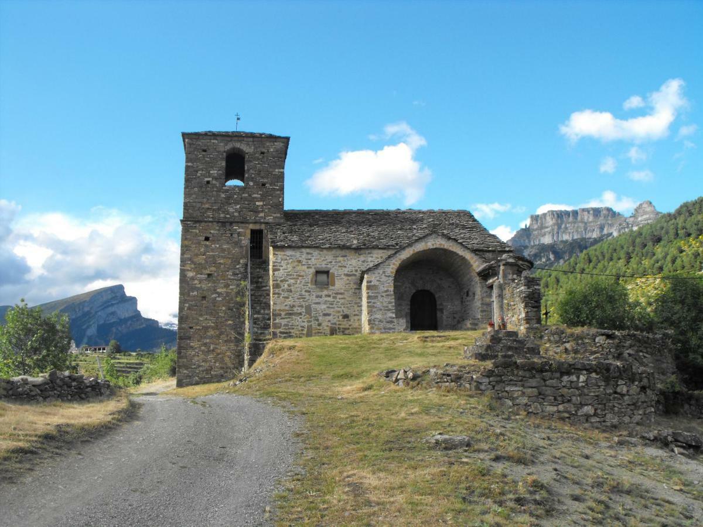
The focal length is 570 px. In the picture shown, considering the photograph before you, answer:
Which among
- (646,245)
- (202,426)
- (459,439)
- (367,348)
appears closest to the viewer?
(459,439)

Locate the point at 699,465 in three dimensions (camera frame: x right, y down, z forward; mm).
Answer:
(6662, 3867, 11008)

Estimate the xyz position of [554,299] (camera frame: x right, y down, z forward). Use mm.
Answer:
(9230, 1638, 26125)

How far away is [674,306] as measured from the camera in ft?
75.9

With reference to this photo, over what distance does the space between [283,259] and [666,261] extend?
34.2 m

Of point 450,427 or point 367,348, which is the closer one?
point 450,427

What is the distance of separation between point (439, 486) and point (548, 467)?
2318mm

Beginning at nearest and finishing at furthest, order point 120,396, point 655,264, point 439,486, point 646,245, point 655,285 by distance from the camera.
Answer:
1. point 439,486
2. point 120,396
3. point 655,285
4. point 655,264
5. point 646,245

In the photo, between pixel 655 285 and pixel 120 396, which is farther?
pixel 655 285

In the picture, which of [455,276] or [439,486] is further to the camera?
[455,276]

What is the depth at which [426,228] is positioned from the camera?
27.8 metres

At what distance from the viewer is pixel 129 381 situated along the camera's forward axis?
48000mm

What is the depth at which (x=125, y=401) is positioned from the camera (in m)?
14.1

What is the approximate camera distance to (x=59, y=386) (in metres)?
13.4

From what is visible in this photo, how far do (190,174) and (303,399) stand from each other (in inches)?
680

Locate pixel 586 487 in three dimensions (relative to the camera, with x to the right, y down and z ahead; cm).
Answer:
(352, 335, 860)

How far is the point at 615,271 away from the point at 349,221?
100ft

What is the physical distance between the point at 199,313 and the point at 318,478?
18810 millimetres

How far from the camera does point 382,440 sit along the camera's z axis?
9.80 m

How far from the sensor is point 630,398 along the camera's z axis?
12.9 metres

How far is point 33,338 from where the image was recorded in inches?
1308

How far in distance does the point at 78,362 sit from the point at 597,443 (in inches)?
2200

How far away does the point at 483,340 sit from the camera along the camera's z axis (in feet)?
49.5
